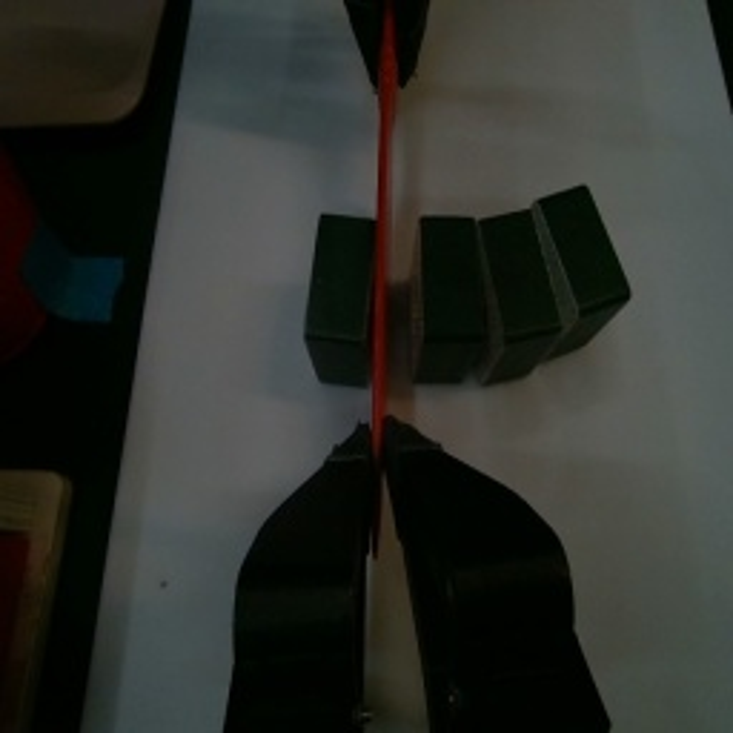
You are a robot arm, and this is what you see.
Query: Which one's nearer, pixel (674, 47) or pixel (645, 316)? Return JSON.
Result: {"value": "pixel (645, 316)"}
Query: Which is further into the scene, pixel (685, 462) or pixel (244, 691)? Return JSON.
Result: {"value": "pixel (685, 462)"}
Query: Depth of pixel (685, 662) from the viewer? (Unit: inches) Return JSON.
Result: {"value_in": 5.6}
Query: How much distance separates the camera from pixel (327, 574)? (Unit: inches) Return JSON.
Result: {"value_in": 2.8}
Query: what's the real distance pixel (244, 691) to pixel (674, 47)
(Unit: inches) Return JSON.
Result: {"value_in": 10.8}
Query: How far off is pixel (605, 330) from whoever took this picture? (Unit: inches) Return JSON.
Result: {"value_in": 6.9}
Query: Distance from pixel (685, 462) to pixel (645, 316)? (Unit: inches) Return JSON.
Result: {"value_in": 1.8}
